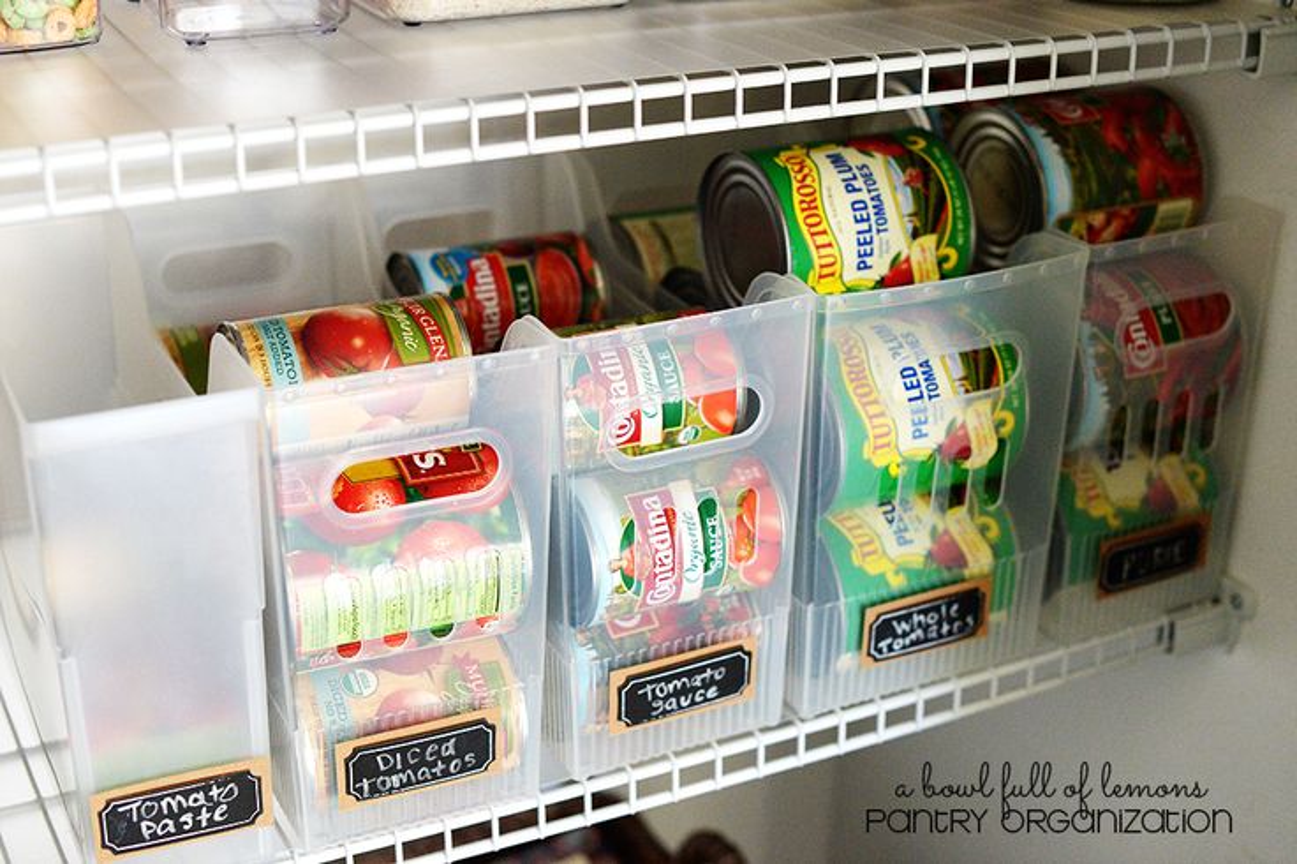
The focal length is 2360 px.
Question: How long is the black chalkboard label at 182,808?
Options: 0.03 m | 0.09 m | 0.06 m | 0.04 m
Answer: 0.09 m

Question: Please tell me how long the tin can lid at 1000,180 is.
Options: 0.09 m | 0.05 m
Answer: 0.09 m

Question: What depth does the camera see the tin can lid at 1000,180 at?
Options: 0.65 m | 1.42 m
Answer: 1.42 m

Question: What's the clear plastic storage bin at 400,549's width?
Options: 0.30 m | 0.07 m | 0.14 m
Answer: 0.14 m

